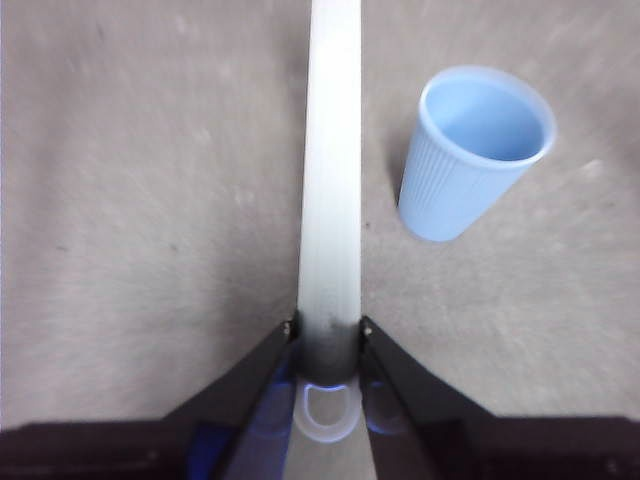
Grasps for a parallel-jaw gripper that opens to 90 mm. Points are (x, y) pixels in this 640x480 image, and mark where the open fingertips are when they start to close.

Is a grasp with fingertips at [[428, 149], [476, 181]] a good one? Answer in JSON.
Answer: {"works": false, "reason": "too_narrow"}

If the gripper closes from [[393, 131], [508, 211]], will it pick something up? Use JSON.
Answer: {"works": true}

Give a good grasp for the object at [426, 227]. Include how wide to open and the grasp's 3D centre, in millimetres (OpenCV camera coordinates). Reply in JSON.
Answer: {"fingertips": [[407, 118], [527, 188]], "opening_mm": 90, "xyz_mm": [90, -58, 298]}

